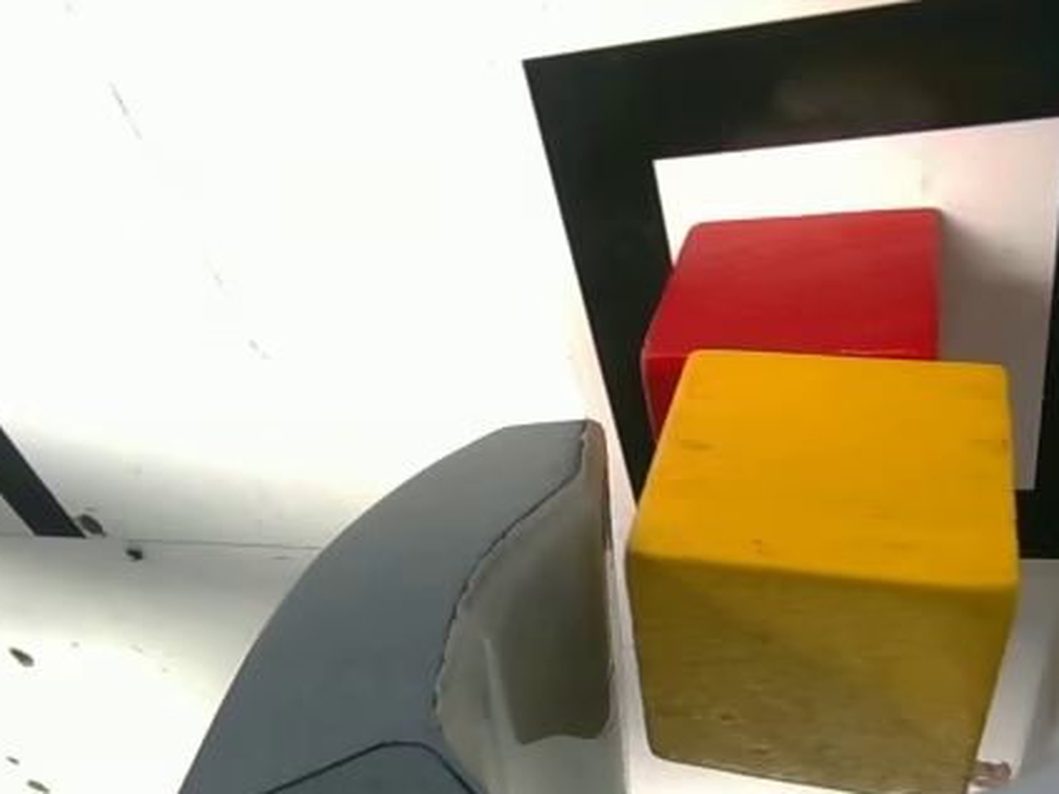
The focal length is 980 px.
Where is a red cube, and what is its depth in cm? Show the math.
Pixel: (793, 283)
Edges: (649, 337), (938, 258)
Span in the image = √((938 − 649)² + (337 − 258)²) = 300 px
Real span ≈ 4.4 cm
Distance = focal length × real span ÷ span in the image = 980 × 4.4 ÷ 300 = 14.4 cm
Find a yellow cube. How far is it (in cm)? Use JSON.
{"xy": [827, 533], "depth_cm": 10.0}
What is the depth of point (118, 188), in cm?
19.1
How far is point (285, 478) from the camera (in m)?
0.238
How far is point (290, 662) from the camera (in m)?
0.084
